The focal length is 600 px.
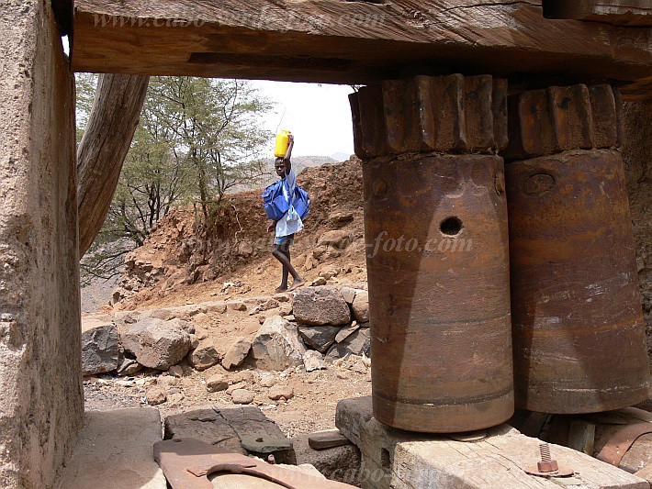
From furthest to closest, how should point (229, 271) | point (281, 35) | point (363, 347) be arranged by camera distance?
point (229, 271)
point (363, 347)
point (281, 35)

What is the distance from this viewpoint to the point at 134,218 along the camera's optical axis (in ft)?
48.9

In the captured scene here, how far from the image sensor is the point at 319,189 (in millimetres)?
12734

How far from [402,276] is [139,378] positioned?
13.7ft

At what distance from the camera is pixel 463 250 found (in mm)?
2479

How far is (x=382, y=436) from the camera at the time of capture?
2.77m

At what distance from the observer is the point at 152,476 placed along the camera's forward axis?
2.13 meters

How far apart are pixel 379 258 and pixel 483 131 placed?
69 centimetres

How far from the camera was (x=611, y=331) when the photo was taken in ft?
8.86

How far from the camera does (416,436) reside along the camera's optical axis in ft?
8.57

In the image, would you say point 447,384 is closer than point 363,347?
Yes

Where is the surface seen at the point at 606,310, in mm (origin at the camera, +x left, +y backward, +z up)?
(-1258, -2699, -297)

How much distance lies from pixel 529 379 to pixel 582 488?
0.78 metres

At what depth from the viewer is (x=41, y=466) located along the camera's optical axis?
1796mm

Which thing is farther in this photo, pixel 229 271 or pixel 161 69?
pixel 229 271

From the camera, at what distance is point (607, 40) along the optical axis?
2516 millimetres

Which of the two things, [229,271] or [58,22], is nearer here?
[58,22]

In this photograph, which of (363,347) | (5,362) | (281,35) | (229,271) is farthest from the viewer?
(229,271)

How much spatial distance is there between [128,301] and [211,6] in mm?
10778

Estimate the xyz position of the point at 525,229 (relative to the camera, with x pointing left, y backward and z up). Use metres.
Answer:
(-0.92, -2.77, 0.07)

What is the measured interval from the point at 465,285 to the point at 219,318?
4.92 metres

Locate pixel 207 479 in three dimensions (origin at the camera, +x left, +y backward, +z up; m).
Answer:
(0.42, -2.14, -0.83)

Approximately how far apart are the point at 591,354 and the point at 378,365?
956 mm
